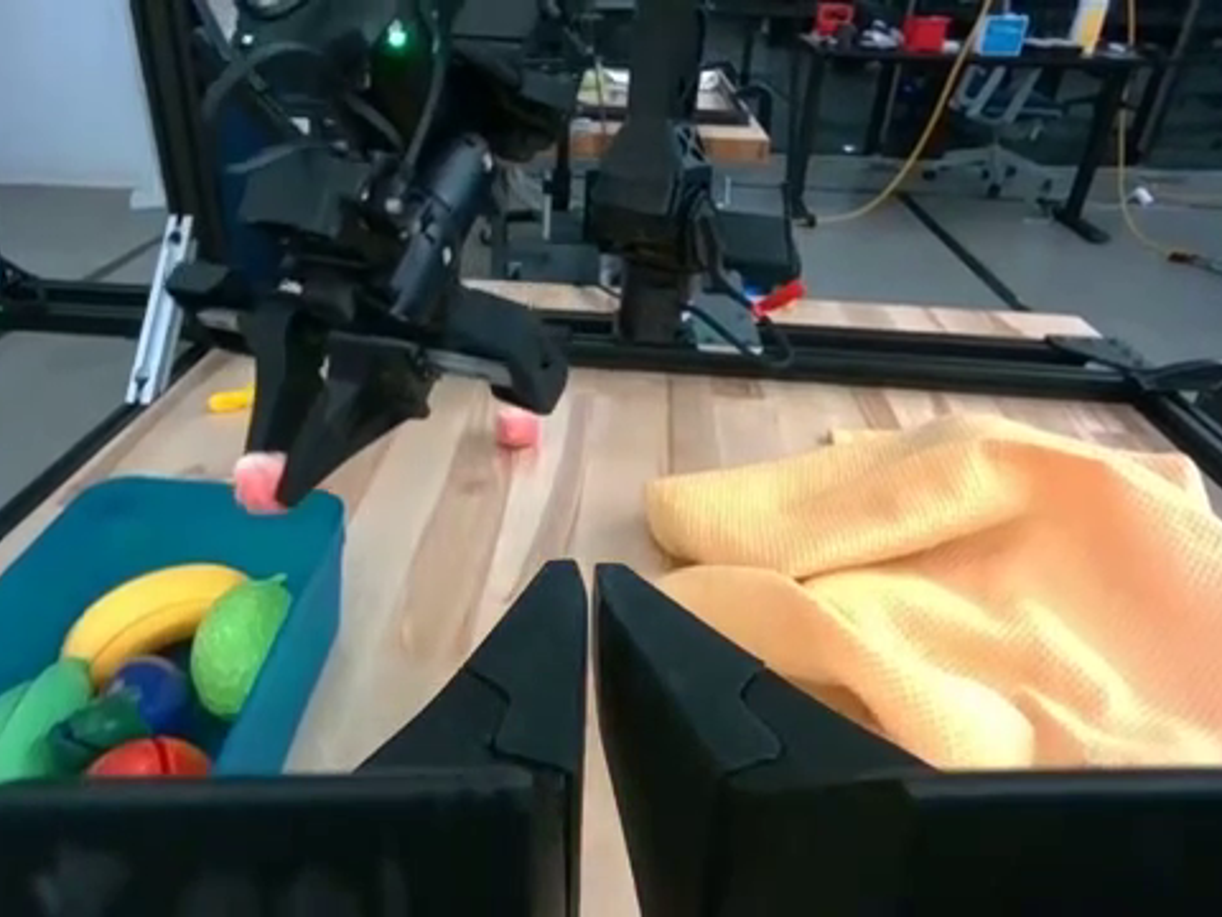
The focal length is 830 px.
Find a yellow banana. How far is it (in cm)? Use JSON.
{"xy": [151, 612], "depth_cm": 35.8}
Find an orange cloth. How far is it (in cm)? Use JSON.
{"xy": [986, 576], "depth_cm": 40.5}
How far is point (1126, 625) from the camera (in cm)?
37.5
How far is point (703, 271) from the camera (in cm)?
61.6
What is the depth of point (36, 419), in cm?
234.2
